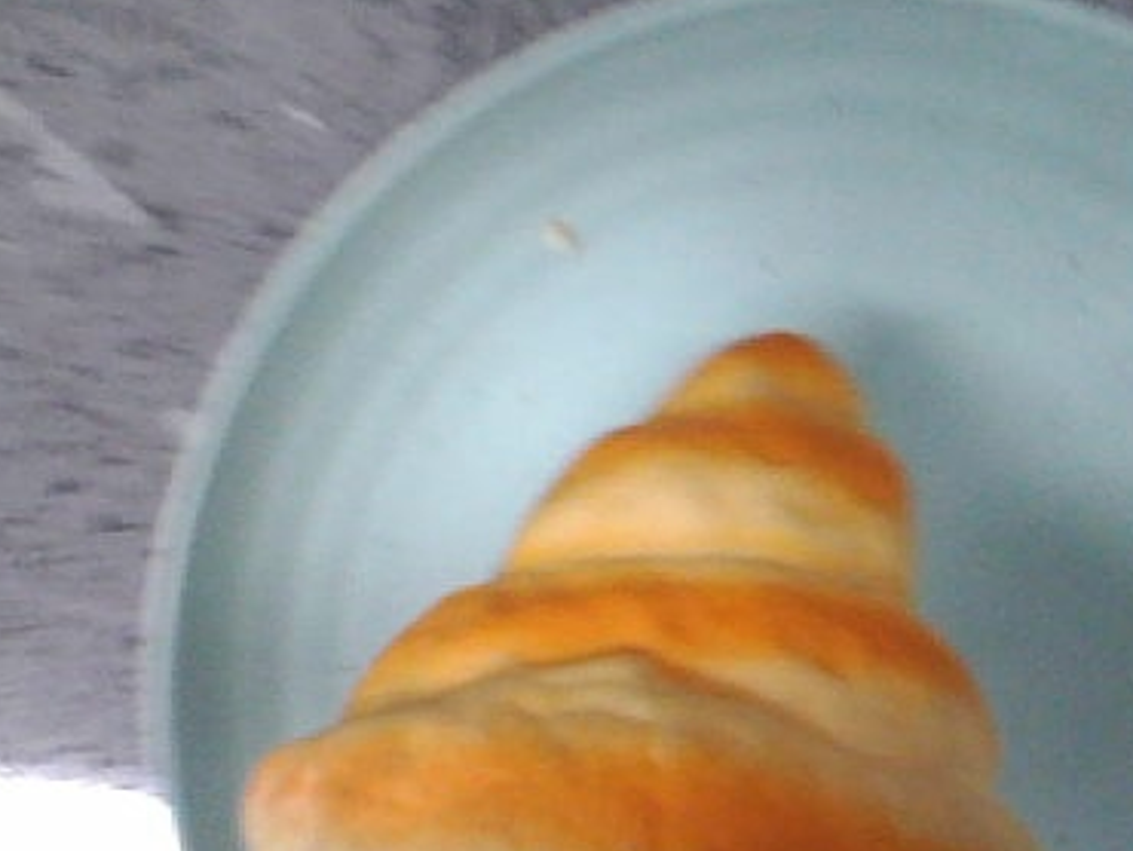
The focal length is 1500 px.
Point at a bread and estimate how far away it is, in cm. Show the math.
Position in the image: (693, 693)
Edge pixels: (245, 832), (997, 757)
Span in the image = √((997 − 245)² + (832 − 757)²) = 756 px
Physical span ≈ 7.0 cm
Distance = focal length × physical span / span in the image = 1500 × 7.0 / 756 = 13.9 cm
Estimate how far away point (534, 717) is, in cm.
12.5
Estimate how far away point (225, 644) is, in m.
0.213
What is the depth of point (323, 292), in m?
0.207
